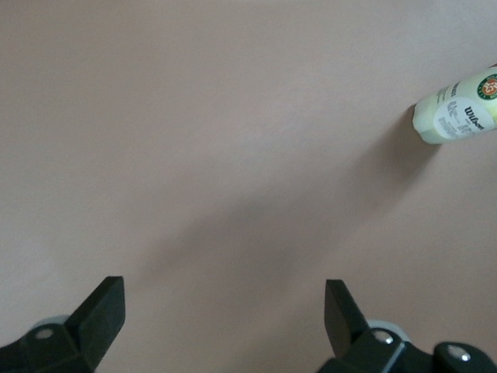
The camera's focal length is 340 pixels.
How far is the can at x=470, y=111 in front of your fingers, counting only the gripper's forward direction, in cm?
Still 25.3 cm.

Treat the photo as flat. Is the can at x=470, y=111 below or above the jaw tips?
The can at x=470, y=111 appears above the jaw tips in the photo.

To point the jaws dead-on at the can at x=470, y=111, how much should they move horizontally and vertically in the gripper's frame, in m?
The gripper should go 0.277 m right and 0.110 m up.

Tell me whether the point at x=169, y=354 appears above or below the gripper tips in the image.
The point at x=169, y=354 appears below the gripper tips in the image.

